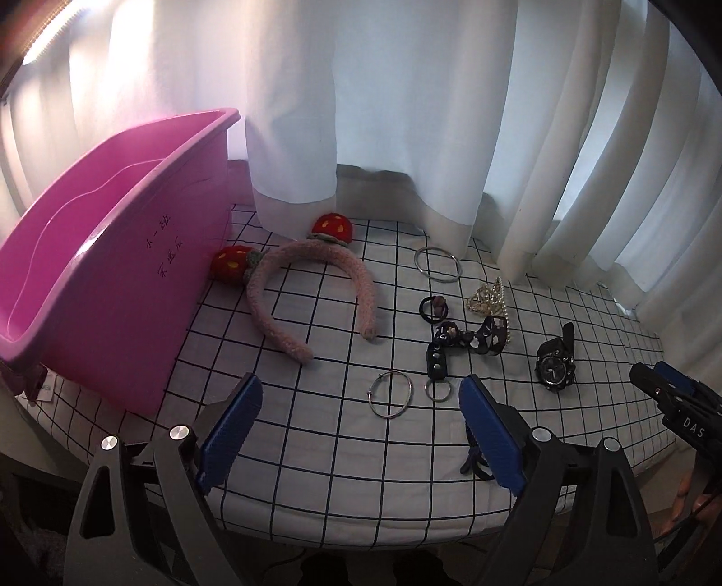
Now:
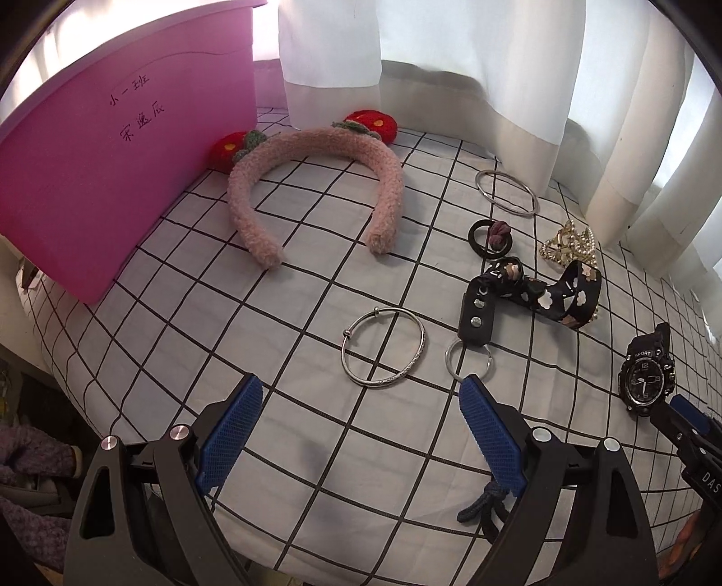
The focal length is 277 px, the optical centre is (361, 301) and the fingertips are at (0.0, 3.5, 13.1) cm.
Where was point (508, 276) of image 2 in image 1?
[450, 336]
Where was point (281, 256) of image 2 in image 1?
[312, 354]
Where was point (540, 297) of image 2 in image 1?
[471, 342]
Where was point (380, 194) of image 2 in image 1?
[358, 293]
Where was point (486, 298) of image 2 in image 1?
[439, 351]
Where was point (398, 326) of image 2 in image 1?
[394, 380]
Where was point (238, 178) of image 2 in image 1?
[256, 296]
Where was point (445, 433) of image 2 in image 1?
[437, 430]
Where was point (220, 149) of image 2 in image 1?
[222, 265]
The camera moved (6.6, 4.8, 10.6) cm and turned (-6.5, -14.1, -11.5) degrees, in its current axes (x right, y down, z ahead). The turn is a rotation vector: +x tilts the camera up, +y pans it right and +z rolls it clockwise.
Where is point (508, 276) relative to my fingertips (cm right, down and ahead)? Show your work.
Match in image 1: (450, 336)
Lens distortion: too large to triangulate
Depth ≈ 15.7 cm
Right of the camera ≈ 9.3 cm
Down from the camera ≈ -1.6 cm
Offset = (right, down, depth) − fingertips = (9.3, -1.6, 15.7) − (0.0, 3.5, 13.1) = (9.3, -5.1, 2.6) cm
Would the fingertips close on that exact spot? no
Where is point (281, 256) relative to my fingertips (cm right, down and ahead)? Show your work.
Match in image 1: (312, 354)
Lens distortion: small
Corrected for the turn = (312, 354) rotated by (6.5, 14.1, 11.5) degrees = (374, 318)
Parallax in x = 374 − 281 = 93 px
Pixels from centre = 374 − 361 = 13 px
Depth = (focal length × move right − pixels from centre × move ahead) ÷ parallax = (277 × 6.6 − 13 × 10.6) ÷ 93 = (1828.2 − 137.8) ÷ 93 = 1690.4 ÷ 93 = 18.2 cm
Right of the camera ≈ -5.4 cm
Down from the camera ≈ -3.1 cm
Offset = (right, down, depth) − fingertips = (-5.4, -3.1, 18.2) − (0.0, 3.5, 13.1) = (-5.4, -6.6, 5.1) cm
Would the fingertips close on that exact spot? no
